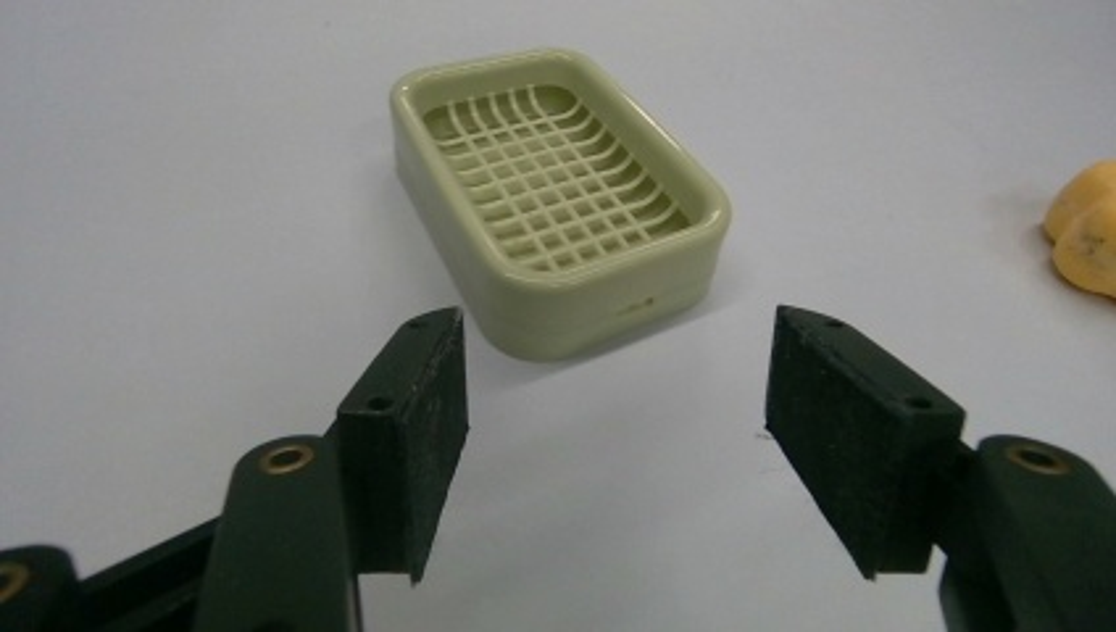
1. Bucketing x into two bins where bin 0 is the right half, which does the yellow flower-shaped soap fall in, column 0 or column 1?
column 0
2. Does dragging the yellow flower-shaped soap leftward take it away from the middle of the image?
no
